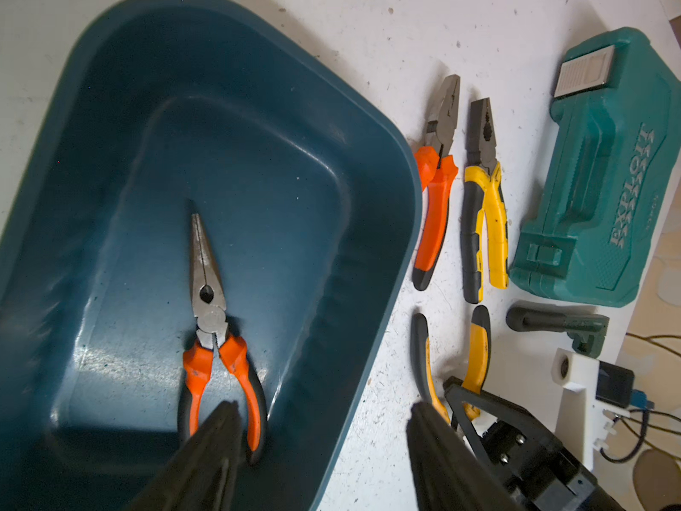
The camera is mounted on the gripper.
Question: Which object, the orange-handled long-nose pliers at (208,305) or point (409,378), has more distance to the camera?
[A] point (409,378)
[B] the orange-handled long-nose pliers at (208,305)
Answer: A

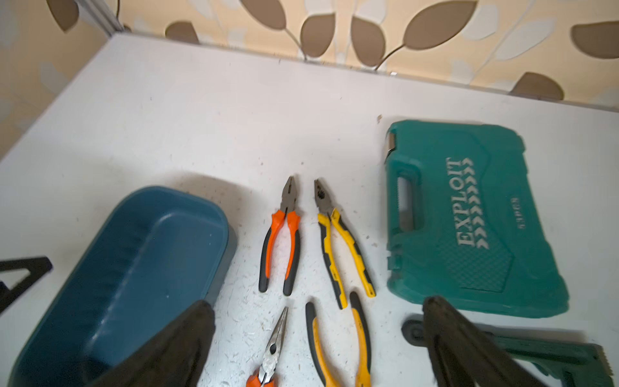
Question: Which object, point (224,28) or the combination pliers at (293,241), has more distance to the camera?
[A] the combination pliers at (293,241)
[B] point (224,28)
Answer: B

